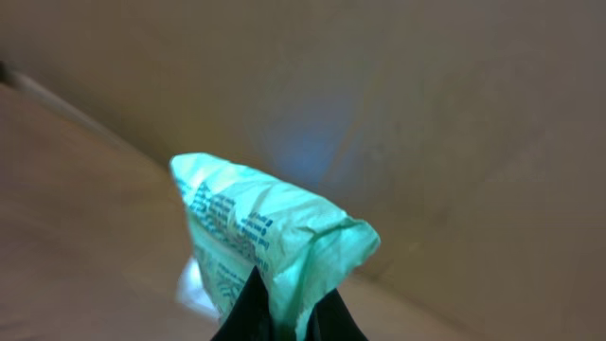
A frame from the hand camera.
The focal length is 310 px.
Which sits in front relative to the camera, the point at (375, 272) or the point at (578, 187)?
the point at (578, 187)

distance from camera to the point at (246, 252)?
9.0 cm

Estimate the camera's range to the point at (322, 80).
30.4 cm

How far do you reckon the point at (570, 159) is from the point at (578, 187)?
3.2 cm

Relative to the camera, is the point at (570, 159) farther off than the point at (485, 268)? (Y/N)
N

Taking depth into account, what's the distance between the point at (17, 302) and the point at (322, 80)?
43.0 cm

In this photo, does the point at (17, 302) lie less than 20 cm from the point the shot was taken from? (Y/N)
N

